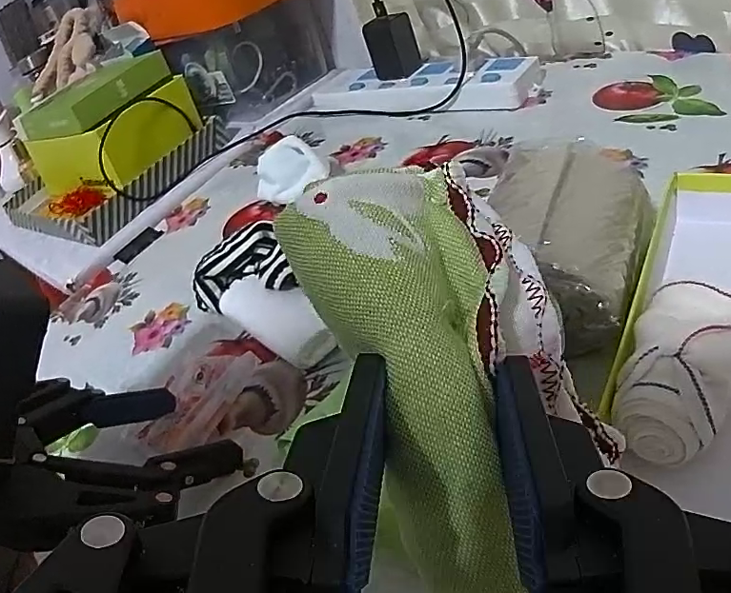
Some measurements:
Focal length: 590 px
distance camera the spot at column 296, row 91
Its depth is about 76.8 centimeters.
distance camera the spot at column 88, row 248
Its depth is about 58.5 centimeters.
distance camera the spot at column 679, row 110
Its depth is about 42.1 centimeters.
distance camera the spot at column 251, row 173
Its depth is about 58.3 centimeters.
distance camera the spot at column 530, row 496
Its depth is about 8.1 centimeters.
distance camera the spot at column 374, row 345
Its depth is about 12.2 centimeters.
